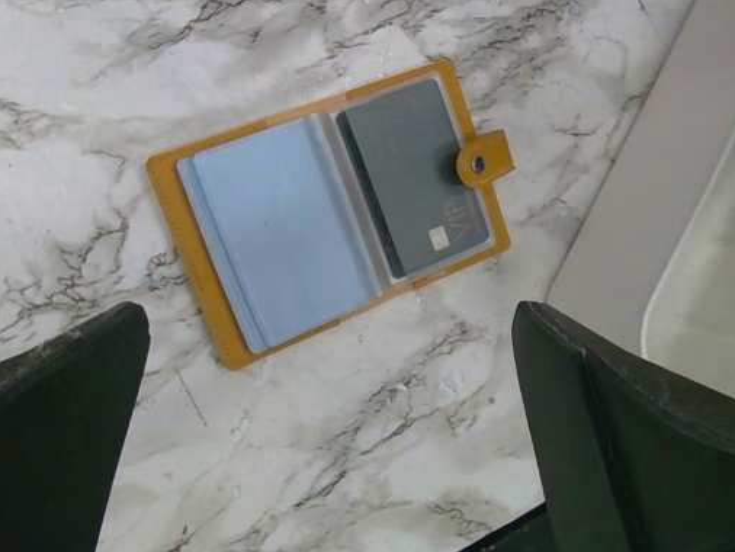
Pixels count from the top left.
### With a tolerance of 5 centimetres, is the gripper pointed at the card holder located at column 329, row 207? Answer yes or no.
No.

### For alignment with the grey credit card, would you move the gripper left or right?
Right, no doubt.

### The card holder located at column 329, row 207: still ahead of the fingertips after they advance 5 centimetres in the direction they face? Answer yes or no.
Yes.

### From the fingertips, how far forward (along the gripper axis) is the grey credit card? Round it.
Around 15 centimetres forward.

